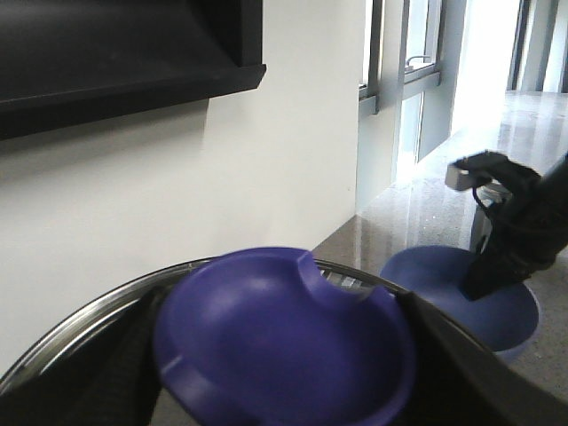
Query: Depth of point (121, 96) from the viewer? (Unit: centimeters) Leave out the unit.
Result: 30.4
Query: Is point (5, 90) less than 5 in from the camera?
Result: No
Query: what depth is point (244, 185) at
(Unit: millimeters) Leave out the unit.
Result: 544
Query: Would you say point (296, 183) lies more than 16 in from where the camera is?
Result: Yes
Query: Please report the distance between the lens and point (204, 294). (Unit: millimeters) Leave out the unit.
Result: 110
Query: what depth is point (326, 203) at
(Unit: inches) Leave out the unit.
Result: 29.4
